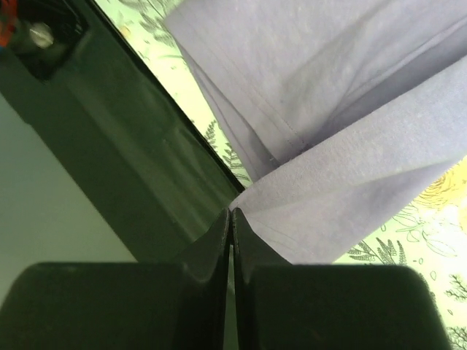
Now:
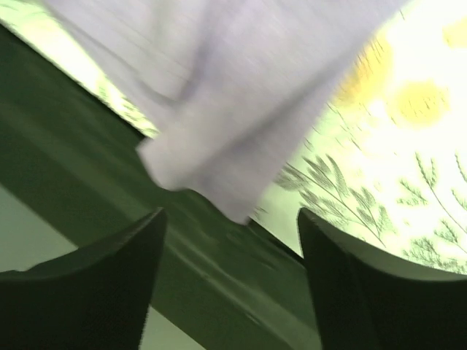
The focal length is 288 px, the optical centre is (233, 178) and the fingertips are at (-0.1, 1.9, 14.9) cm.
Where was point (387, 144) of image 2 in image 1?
[451, 245]
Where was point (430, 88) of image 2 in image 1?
out of view
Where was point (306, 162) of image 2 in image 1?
[377, 241]
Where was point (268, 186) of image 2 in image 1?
[341, 254]
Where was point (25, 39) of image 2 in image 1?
[152, 71]
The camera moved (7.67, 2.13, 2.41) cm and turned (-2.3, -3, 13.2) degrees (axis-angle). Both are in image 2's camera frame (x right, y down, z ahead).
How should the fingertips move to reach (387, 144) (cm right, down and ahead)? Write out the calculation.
Same point in image 1: (451, 245)
Lens distortion: small
Without the rotation = (451, 245) rotated by (2.3, 3, -13.2) degrees = (483, 181)
Shift in x = 483 − 387 = 96 px
Pixels from centre = 483 − 233 = 250 px
Depth = (focal length × move right − pixels from centre × move ahead) / shift = (288 × 7.67 − 250 × 2.41) / 96 = (2208.96 − 602.5) / 96 = 1606.46 / 96 = 16.7 cm
Right of the camera = (x − centre x) × depth / focal length = (387 − 233) × 16.7 / 288 = 8.9 cm
Down from the camera = (y − centre y) × depth / focal length = (144 − 178) × 16.7 / 288 = -2.0 cm
Offset = (right, down, depth) − fingertips = (8.9, -2.0, 16.7) − (-0.1, 1.9, 14.9) = (9.0, -3.9, 1.8) cm
Would closing now pinch that exact spot? no
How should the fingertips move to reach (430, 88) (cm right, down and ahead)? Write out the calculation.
Same point in image 1: out of view, so can't triangulate
Depth by eye ≈ 15.0 cm
Right of the camera = (x − centre x) × depth / focal length = (430 − 233) × 15.0 / 288 = 10.3 cm
Down from the camera = (y − centre y) × depth / focal length = (88 − 178) × 15.0 / 288 = -4.7 cm
Offset = (right, down, depth) − fingertips = (10.3, -4.7, 15.0) − (-0.1, 1.9, 14.9) = (10.4, -6.6, 0.1) cm
Would closing now pinch that exact spot? no
